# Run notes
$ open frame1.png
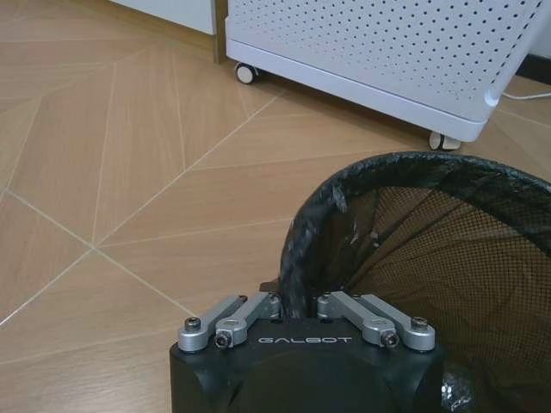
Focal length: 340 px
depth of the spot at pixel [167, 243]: 50.3 centimetres
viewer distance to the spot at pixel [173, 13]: 81.8 centimetres
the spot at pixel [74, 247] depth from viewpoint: 48.8 centimetres
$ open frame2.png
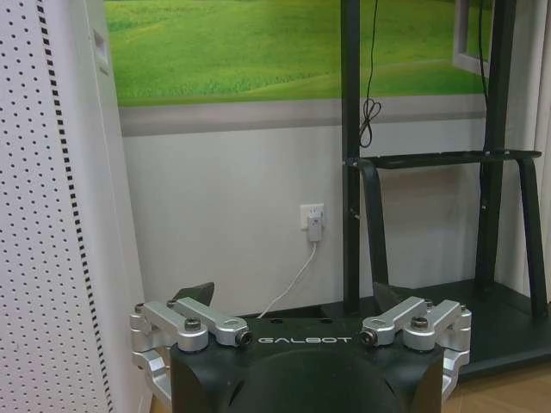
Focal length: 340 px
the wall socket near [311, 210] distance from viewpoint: 114.8 centimetres
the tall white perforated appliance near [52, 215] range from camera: 51.8 centimetres
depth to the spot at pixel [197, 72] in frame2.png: 100.3 centimetres
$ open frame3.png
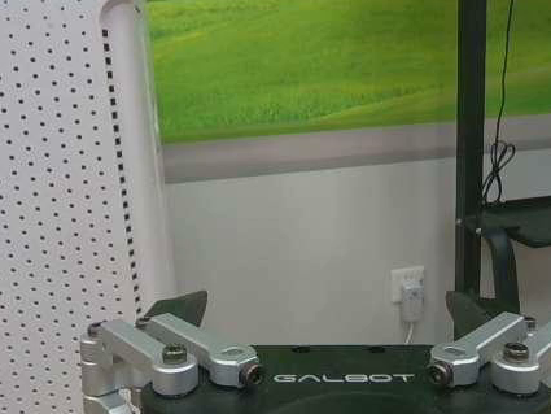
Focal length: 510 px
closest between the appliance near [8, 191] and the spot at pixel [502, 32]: the appliance near [8, 191]
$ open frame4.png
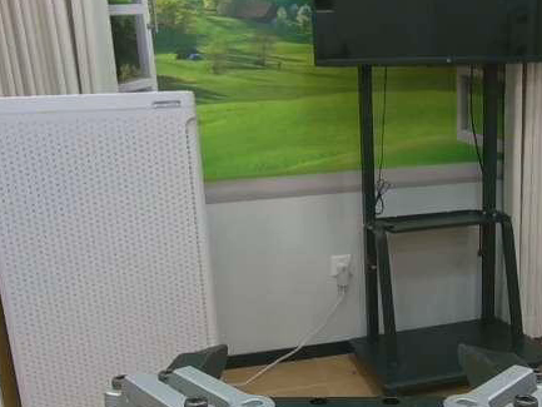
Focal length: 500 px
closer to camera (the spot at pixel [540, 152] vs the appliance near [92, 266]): the appliance near [92, 266]
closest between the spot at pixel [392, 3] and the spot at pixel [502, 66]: the spot at pixel [392, 3]
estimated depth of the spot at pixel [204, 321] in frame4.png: 144.3 centimetres
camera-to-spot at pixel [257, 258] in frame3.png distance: 115.6 centimetres
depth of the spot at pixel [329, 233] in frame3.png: 116.5 centimetres
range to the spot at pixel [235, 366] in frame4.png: 199.9 centimetres
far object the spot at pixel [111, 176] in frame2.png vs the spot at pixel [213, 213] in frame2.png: the spot at pixel [213, 213] in frame2.png
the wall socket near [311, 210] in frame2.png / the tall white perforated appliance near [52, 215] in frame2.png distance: 78.1 centimetres
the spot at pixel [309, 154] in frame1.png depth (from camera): 65.7 centimetres
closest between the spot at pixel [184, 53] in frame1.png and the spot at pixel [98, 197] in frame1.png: the spot at pixel [98, 197] in frame1.png
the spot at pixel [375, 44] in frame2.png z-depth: 108.4 centimetres
